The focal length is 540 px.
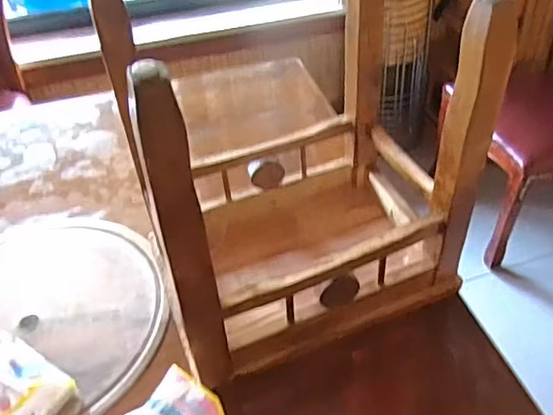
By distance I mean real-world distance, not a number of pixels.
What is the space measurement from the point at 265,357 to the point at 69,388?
0.25 metres

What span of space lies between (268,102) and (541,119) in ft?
3.71

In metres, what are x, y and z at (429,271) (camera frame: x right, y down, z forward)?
(0.208, 0.087, 0.726)

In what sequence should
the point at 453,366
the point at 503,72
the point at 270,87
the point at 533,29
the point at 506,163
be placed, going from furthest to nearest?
the point at 533,29, the point at 506,163, the point at 270,87, the point at 453,366, the point at 503,72

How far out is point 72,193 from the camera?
1.01 m

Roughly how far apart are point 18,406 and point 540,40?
179.6cm

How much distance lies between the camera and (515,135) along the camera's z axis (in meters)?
1.90

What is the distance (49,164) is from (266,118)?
1.507 feet

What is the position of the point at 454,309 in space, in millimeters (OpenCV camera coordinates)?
(250, 143, 750)

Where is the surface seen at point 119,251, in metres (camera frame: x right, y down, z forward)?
(-0.254, 0.071, 0.901)

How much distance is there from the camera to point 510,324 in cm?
170.2

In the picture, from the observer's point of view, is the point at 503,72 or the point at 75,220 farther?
the point at 75,220

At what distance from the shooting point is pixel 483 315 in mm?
1732

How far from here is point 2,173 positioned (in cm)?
105.6

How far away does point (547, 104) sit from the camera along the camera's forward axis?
5.953 ft

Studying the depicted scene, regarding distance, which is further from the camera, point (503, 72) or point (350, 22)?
point (350, 22)

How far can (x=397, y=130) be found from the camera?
6.669 feet

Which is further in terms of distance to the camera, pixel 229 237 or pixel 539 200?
pixel 539 200

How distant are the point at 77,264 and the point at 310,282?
43.8 centimetres

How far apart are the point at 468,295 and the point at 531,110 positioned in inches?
27.46

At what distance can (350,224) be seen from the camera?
2.941 ft

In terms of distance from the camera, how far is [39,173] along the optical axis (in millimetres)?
1048

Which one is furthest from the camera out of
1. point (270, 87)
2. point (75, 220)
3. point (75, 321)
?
point (270, 87)
